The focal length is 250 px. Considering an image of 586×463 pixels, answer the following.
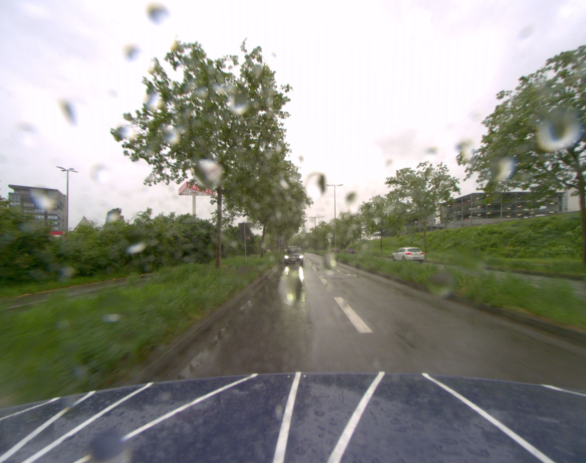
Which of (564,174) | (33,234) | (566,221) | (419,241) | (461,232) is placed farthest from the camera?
(419,241)

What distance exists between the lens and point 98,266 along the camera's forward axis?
1275 cm

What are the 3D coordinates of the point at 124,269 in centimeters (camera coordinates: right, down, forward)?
(-984, 225, 1456)

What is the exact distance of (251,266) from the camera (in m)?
14.8

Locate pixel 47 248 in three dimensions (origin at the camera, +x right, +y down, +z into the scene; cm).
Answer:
(-1033, 73, 1063)

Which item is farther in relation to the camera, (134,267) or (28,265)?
(134,267)

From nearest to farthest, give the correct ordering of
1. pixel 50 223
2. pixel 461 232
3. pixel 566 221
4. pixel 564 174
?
pixel 50 223 → pixel 564 174 → pixel 566 221 → pixel 461 232

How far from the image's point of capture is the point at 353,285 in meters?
10.2

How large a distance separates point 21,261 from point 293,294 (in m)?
11.0

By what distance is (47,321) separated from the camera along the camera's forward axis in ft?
14.2

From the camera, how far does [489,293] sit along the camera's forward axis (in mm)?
5738

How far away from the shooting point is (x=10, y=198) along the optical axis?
16186 millimetres

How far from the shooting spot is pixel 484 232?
129 feet

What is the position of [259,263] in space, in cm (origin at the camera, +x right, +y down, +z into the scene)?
(-231, 222, 1710)

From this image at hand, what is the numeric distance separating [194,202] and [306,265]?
202 ft

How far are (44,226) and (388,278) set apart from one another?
1540cm

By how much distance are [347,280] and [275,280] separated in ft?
12.2

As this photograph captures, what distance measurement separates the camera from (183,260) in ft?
78.9

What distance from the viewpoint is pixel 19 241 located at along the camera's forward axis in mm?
9784

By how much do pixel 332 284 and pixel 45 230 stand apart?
1218cm

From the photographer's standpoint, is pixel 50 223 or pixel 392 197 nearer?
pixel 50 223

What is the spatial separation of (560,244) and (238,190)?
33.3 m

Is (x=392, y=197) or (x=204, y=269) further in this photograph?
(x=392, y=197)
